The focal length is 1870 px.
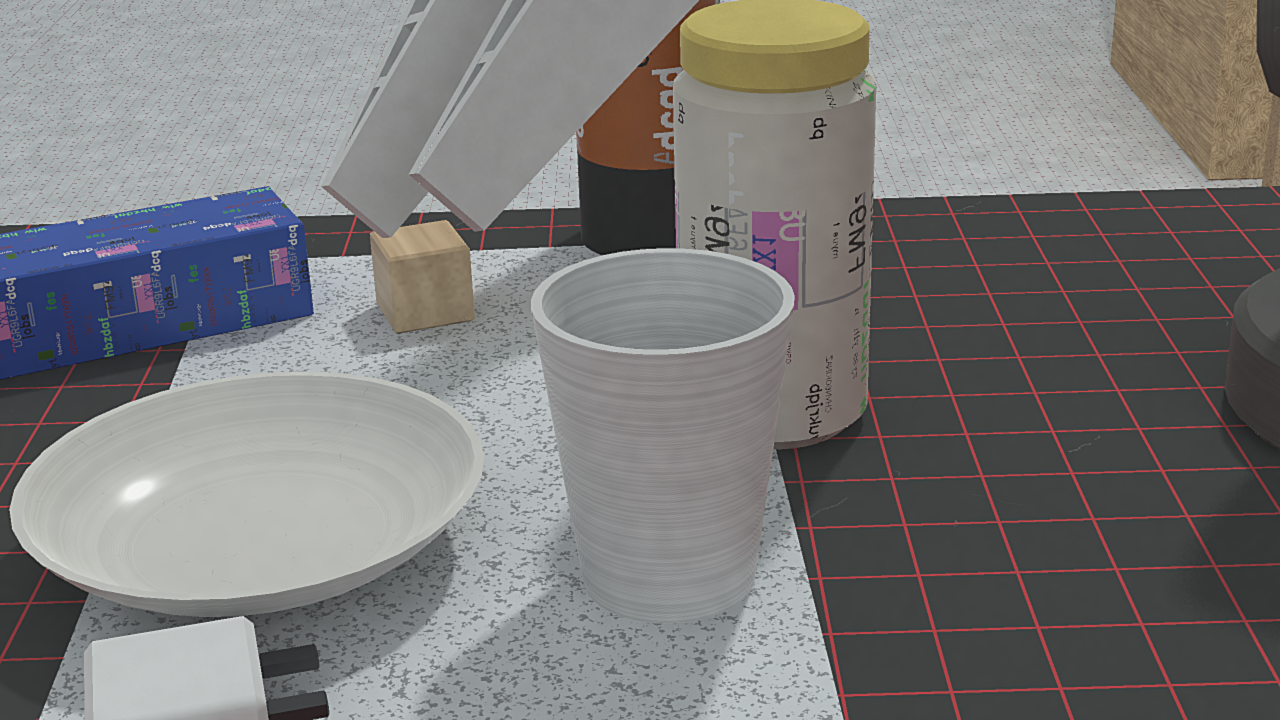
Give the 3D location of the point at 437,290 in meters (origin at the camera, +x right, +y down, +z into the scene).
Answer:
(-0.077, -0.026, 0.707)

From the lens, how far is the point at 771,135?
1.855 feet

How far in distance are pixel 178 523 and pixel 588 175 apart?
0.257 metres

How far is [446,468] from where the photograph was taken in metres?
0.579

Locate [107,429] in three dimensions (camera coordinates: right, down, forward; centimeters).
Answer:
(-17.0, 2.2, 59.5)

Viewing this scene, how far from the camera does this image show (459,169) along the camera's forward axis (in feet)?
0.838

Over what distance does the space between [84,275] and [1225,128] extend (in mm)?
2942

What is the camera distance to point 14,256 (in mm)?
688

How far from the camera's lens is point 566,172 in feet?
11.474

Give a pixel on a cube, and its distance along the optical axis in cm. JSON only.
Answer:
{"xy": [423, 277], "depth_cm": 70.3}

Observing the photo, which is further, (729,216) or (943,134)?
(943,134)

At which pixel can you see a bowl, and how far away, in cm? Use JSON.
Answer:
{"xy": [247, 492], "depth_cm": 59.4}

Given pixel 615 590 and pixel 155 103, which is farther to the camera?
pixel 155 103

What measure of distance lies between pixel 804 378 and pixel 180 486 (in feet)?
0.664

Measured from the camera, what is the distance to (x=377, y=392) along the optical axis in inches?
24.12

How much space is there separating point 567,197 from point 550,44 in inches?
123.27

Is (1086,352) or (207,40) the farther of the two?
(207,40)

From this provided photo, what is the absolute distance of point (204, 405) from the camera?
2.016 feet

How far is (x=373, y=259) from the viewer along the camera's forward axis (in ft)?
2.377
